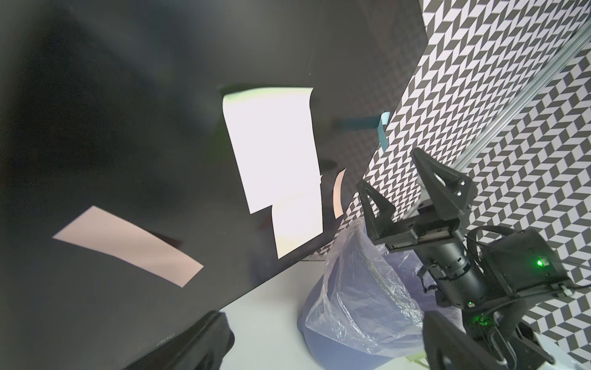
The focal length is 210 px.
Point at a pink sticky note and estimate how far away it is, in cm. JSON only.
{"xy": [99, 232], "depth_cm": 10.5}
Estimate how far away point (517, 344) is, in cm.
22.5
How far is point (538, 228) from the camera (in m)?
0.575
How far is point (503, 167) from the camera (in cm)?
65.0
